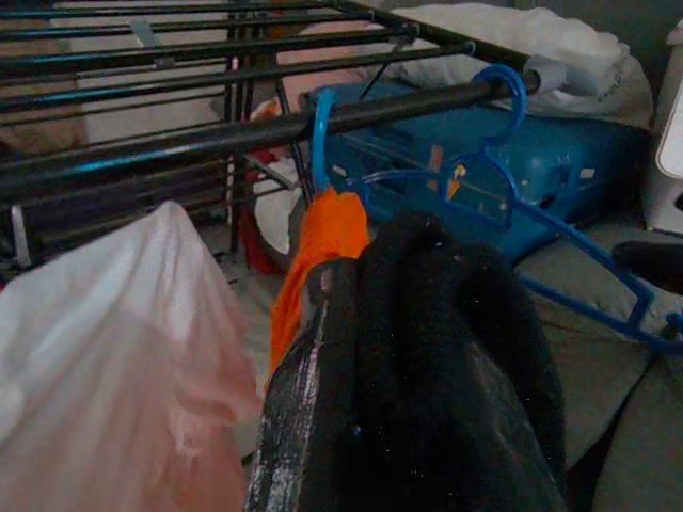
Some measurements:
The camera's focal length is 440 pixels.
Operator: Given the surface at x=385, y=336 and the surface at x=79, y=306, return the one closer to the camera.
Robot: the surface at x=385, y=336
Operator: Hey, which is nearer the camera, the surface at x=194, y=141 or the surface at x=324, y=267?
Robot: the surface at x=324, y=267
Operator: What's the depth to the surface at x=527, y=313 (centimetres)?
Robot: 8.3 cm
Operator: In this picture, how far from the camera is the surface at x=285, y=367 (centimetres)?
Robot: 7.1 cm
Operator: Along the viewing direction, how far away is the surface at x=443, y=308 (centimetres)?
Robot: 6.8 cm
